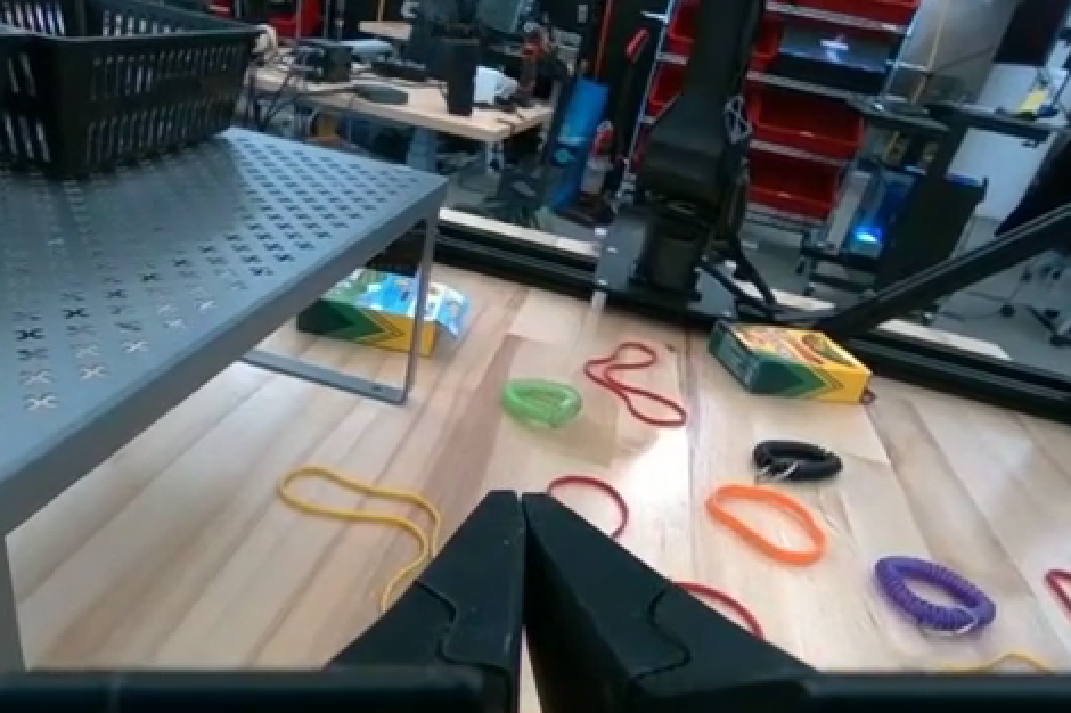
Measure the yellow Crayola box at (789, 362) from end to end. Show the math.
Actual span ≈ 11.2 cm
Opposite edges: (715, 353), (868, 372)
Span in the image = √((868 − 715)² + (372 − 353)²) = 154 px
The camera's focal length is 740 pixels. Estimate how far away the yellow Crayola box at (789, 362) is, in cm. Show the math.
Depth = focal length × actual span ÷ span in the image = 740 × 11.2 ÷ 154 = 53.8 cm
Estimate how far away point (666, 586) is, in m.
0.074
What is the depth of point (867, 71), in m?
3.466
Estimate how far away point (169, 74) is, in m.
0.309
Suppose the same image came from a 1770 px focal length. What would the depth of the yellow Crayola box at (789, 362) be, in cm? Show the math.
Depth = focal length × actual span ÷ span in the image = 1770 × 11.2 ÷ 154 = 128.7 cm
